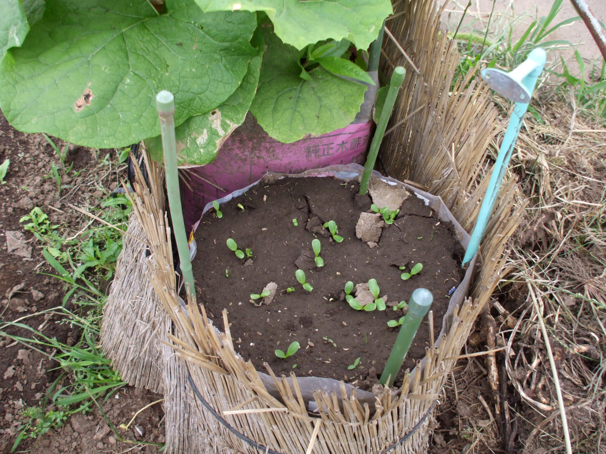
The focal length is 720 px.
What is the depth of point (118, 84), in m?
0.98
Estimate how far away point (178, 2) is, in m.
0.99
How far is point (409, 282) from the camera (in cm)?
104.6
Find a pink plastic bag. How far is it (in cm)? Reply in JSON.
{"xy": [263, 159], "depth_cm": 117.4}
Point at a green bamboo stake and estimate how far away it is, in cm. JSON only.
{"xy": [174, 184], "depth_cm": 81.8}
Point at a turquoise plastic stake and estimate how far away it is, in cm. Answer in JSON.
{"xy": [522, 97], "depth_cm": 80.9}
